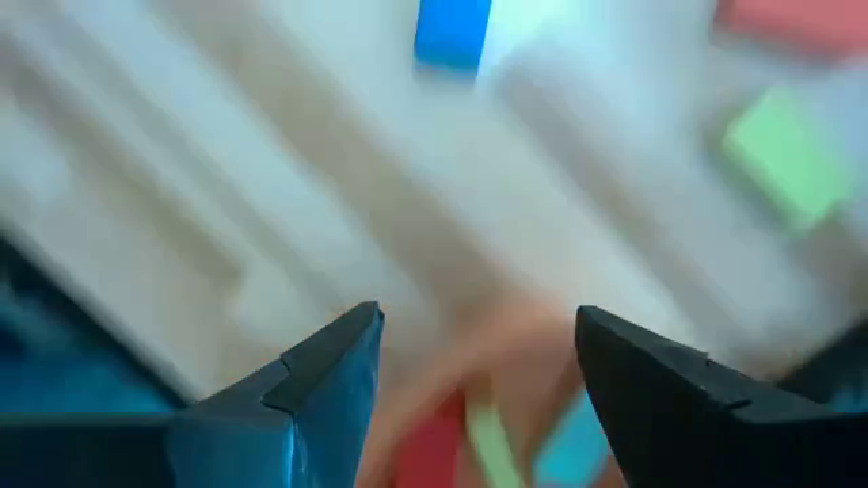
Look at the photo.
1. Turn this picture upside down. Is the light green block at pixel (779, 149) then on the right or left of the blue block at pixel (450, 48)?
Left.
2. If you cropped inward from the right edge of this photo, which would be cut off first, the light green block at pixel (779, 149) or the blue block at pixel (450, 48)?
The light green block.
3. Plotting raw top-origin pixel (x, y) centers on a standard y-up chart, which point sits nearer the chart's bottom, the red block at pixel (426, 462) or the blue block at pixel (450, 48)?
The blue block.
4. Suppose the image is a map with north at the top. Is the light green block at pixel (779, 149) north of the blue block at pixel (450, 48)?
No.
